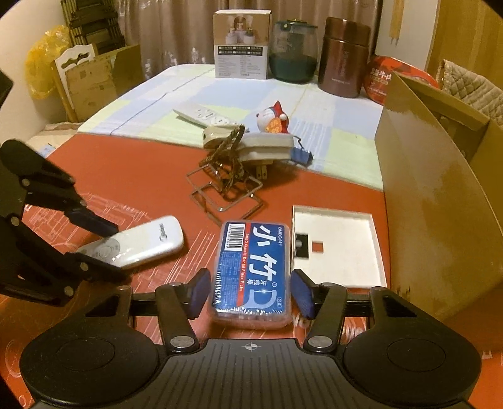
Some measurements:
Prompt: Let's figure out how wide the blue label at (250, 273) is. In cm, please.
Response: 4 centimeters

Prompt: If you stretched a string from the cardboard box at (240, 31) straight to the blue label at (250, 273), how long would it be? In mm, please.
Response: 550 millimeters

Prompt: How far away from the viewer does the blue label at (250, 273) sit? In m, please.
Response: 0.14 meters

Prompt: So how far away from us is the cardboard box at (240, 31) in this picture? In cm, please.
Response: 43 centimeters

